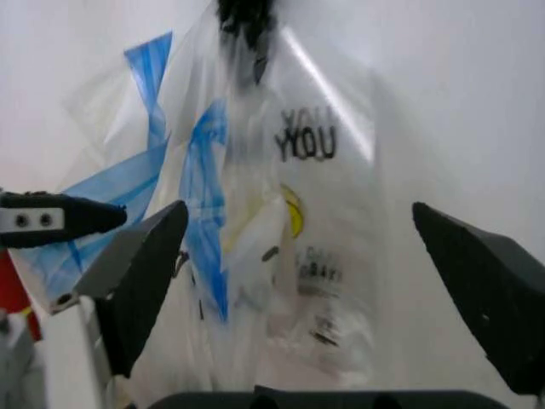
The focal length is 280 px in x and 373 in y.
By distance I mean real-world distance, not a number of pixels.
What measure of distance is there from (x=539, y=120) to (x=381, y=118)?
0.167m

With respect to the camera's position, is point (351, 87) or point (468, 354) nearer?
point (351, 87)

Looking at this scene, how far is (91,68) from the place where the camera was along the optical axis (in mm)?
483

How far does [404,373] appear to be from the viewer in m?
0.461

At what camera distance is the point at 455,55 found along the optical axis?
31.4 centimetres

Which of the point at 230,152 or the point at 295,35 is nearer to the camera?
the point at 295,35

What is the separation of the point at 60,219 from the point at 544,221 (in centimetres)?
49.2

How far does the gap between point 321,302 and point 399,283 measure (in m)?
0.125

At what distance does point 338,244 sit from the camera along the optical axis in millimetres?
359

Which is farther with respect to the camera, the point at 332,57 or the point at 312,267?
the point at 312,267

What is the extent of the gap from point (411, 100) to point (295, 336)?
0.977 feet

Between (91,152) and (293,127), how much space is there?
0.427 meters

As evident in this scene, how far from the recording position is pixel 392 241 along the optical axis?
40.1cm

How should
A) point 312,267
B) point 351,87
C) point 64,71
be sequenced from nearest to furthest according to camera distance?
1. point 351,87
2. point 312,267
3. point 64,71

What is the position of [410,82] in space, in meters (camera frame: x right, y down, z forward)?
(0.172, -0.115, 0.336)

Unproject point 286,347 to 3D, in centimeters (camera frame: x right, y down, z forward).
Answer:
(2.6, 16.7, 44.0)

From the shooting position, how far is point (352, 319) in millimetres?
366

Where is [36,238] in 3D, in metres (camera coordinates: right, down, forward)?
(-0.139, 0.014, 0.163)

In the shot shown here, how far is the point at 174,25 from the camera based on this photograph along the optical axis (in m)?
0.411

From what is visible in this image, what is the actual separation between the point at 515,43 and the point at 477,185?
0.123m

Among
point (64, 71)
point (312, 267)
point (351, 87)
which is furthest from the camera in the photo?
point (64, 71)

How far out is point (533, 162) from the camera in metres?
0.321

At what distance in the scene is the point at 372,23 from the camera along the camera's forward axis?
0.330m
